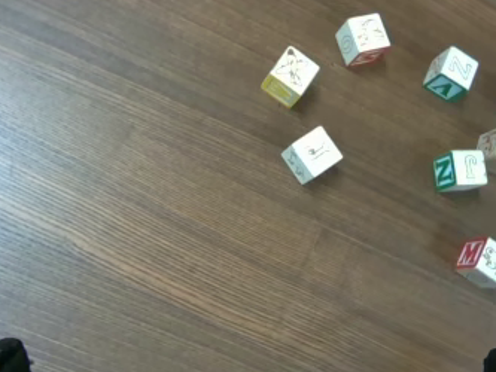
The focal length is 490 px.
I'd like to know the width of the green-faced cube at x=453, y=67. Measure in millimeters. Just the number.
39
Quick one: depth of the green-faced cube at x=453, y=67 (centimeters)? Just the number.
40.9
